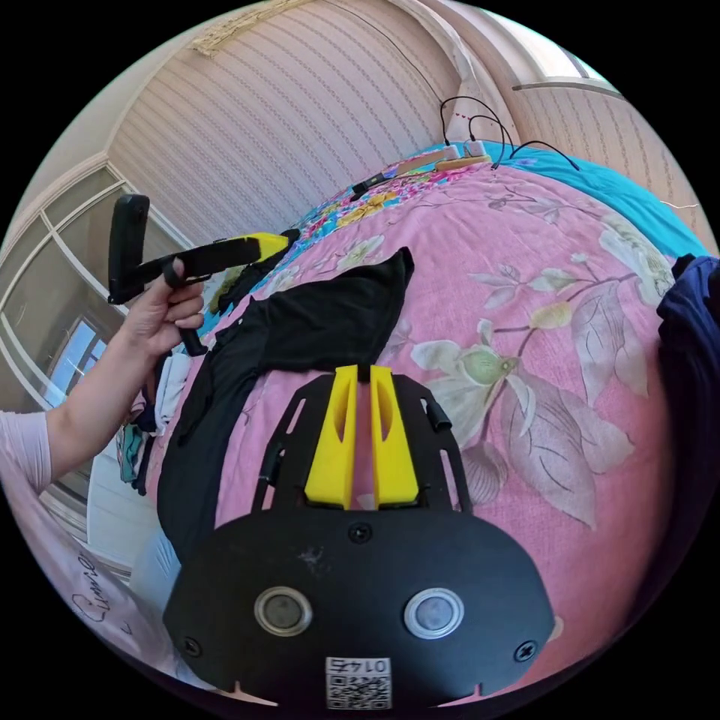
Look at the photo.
Estimate how far pixel (545, 326) lies from pixel (399, 241) in the physical scene. Report lengths in cm. Around 25.9 cm, point to point.
Please report the distance between the lens and pixel (458, 388). Report lengths in cm. The depth is 13.7 cm.
Checking: how far is pixel (315, 475) from my camera right now, in cm? Estimated at 6.3 cm.
By how much does the camera's distance to pixel (241, 200) exceed its distance to pixel (399, 241), in cm? 97.9 cm, approximately.
Measured from the camera, is pixel (545, 326) farther than pixel (541, 421)? Write 1 for yes and 0 for no. 1
Please tell me the depth of pixel (208, 235) as seen from the camera. Report lengths in cm. It's about 149.5 cm away.
